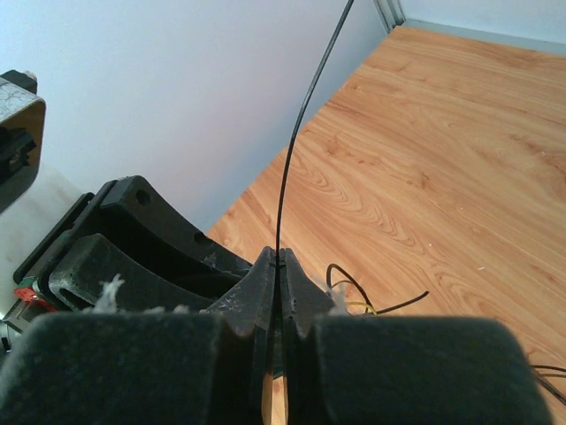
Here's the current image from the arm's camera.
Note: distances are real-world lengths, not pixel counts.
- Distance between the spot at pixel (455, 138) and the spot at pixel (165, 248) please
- roughly 470 millimetres
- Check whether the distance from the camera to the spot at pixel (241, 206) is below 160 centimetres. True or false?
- true
